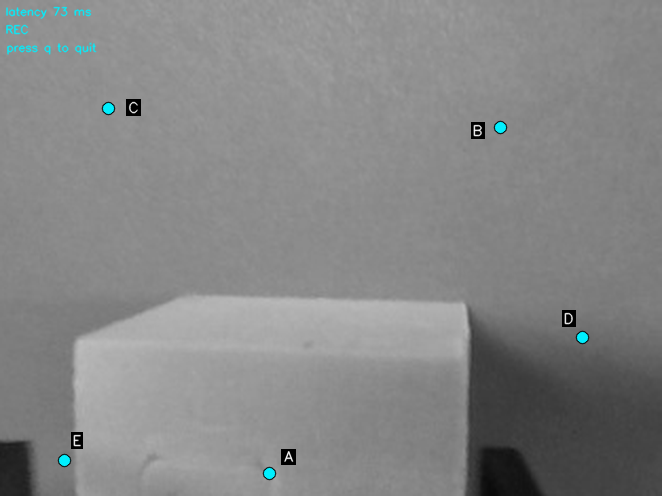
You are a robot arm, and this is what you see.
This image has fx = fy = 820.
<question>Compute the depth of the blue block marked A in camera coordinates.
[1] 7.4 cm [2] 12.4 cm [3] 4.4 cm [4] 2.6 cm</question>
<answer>[2]</answer>
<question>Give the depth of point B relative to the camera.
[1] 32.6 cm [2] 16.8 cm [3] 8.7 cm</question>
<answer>[2]</answer>
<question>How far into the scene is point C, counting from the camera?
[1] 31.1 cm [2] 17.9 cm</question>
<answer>[2]</answer>
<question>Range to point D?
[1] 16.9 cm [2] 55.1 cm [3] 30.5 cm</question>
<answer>[1]</answer>
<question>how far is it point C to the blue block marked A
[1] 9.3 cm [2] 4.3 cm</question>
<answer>[1]</answer>
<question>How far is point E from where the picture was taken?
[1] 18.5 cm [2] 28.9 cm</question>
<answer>[1]</answer>
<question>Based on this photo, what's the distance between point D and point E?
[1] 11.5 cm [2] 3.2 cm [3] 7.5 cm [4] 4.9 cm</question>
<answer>[1]</answer>
